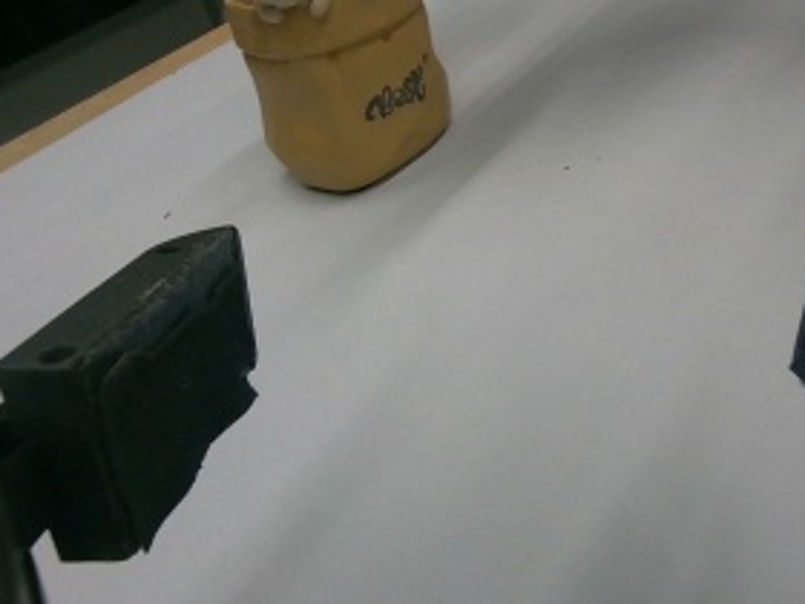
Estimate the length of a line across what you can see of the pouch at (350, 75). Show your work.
True span ≈ 7.4 cm
Opposite edges: (260, 104), (433, 49)
Apparent span = sqrt((433 - 260)^2 + (104 - 49)^2) = 182 px
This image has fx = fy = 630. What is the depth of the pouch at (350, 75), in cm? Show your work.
Distance from the camera = focal length * true span / apparent span = 630 * 7.4 / 182 = 25.6 cm
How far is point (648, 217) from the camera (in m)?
0.22
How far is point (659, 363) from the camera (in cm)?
17.6
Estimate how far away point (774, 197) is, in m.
0.22
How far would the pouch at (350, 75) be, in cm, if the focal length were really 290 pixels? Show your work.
Distance from the camera = focal length * true span / apparent span = 290 * 7.4 / 182 = 11.8 cm
